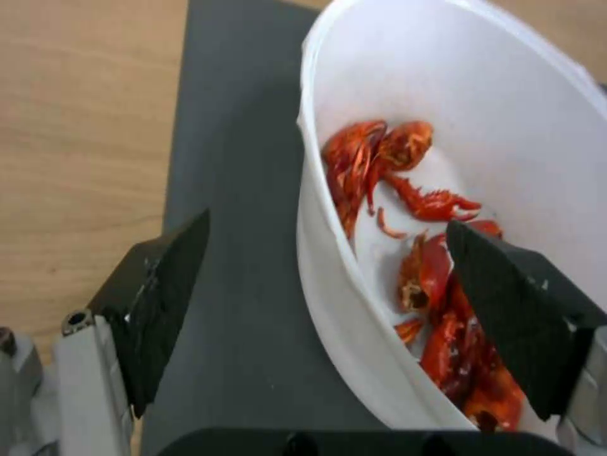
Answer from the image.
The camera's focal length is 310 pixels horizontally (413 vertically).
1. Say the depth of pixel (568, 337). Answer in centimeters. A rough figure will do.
Around 7 cm
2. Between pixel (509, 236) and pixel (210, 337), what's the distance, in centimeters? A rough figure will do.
Around 23 cm
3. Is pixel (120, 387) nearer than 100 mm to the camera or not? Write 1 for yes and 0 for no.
1
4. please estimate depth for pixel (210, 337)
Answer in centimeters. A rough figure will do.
Around 18 cm
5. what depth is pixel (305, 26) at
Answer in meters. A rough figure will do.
Around 0.33 m
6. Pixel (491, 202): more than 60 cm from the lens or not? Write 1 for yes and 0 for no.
0
